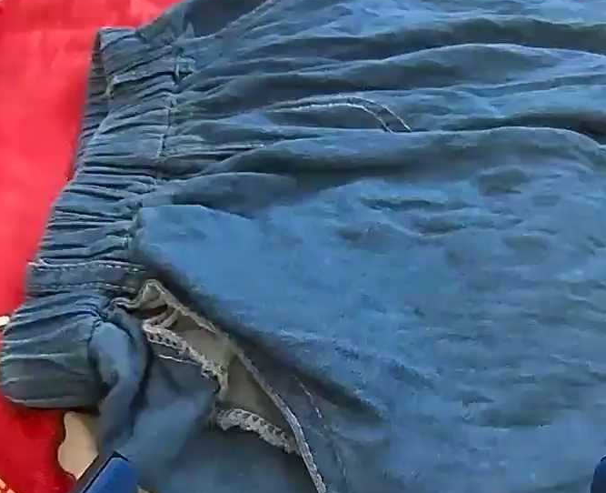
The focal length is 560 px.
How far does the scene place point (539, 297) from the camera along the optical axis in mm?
173

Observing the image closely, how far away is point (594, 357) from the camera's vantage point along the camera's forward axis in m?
0.159

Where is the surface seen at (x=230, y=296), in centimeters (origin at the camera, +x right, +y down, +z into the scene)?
(-1.9, 1.3, 14.4)

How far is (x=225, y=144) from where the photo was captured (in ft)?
0.698

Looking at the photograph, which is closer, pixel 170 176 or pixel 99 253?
pixel 99 253

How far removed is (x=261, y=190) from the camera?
20.0 centimetres

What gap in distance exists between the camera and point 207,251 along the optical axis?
0.163 meters

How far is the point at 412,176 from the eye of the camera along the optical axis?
21.0cm

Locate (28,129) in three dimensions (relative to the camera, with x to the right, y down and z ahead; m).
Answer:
(-0.134, -0.059, 0.247)

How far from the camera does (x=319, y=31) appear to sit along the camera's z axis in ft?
0.846

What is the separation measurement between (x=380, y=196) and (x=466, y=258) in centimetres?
3.8

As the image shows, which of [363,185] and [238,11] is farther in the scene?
[238,11]

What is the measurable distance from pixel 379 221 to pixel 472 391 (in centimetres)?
6.7

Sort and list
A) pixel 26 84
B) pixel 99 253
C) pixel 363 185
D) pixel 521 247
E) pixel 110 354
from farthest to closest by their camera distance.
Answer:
pixel 26 84, pixel 363 185, pixel 521 247, pixel 99 253, pixel 110 354

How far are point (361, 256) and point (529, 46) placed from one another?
0.605ft

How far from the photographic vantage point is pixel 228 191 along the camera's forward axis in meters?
0.195

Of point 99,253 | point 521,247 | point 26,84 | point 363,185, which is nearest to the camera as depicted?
point 99,253

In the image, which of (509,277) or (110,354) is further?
(509,277)

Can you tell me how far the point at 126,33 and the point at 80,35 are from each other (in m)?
0.072

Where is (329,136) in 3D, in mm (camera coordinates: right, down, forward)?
(10, -43, 216)

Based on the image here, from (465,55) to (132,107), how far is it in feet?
0.523

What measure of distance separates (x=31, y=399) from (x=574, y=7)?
37.9 centimetres

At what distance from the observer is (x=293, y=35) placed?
25.4 centimetres
